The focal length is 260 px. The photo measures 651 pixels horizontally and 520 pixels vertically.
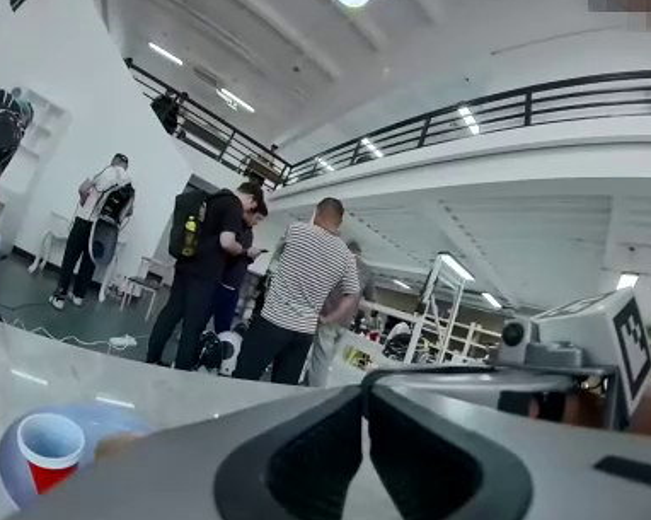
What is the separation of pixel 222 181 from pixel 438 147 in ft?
14.159

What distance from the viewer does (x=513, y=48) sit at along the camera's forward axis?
2460mm

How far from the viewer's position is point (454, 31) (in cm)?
317.8

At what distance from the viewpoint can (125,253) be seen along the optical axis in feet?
10.249

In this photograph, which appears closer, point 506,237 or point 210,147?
point 506,237

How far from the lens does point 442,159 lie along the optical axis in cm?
219.9

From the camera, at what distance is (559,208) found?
2.003 metres

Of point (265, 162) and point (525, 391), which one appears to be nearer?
point (525, 391)

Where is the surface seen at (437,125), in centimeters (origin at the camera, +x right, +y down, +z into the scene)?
(137.6, -172.8, 283.2)

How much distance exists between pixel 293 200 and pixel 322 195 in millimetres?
986

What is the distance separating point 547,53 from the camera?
2.197m

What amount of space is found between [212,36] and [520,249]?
8506 millimetres

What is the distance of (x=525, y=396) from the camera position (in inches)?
3.68

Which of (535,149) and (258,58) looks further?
(258,58)

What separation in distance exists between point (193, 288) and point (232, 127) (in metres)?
4.757

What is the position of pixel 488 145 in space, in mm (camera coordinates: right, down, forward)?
(1358, -986, 1804)

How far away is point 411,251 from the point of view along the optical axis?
5.331 metres
